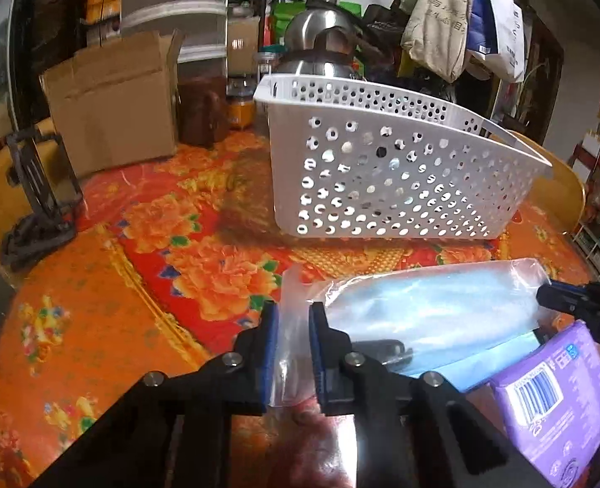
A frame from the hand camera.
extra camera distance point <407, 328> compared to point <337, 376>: 2.6 inches
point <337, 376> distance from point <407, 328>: 3.4 inches
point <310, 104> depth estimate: 5.2 inches
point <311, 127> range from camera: 5.7 inches
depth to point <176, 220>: 9.4 inches
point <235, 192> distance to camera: 11.1 inches
